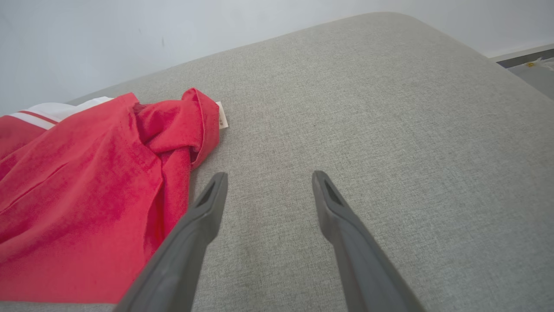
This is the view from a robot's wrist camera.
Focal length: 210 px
The depth of the spot at (146,141) is 7.5 inches.
The depth of the spot at (203,229) is 3.2 inches.
The depth of the spot at (284,263) is 5.6 inches.
